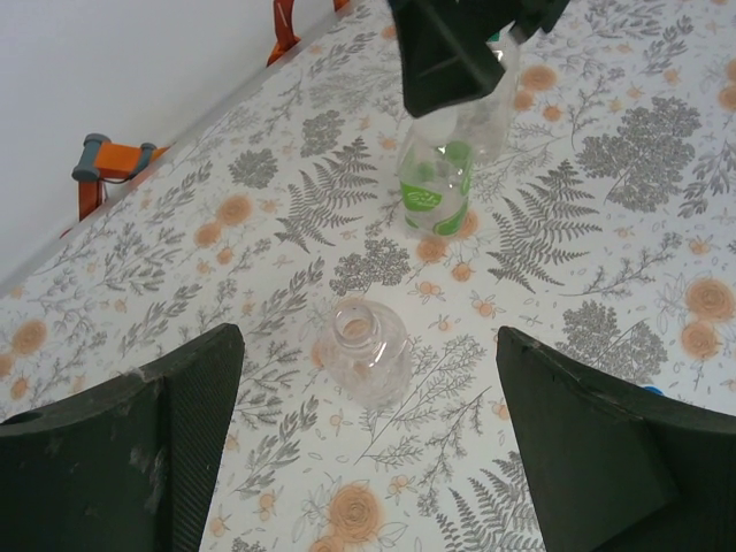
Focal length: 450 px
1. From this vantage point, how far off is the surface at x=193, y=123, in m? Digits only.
0.604
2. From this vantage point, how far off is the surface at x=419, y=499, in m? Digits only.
0.374
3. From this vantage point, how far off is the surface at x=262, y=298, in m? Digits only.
0.470
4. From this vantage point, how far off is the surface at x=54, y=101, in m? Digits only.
0.474
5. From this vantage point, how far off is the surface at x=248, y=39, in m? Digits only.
0.591
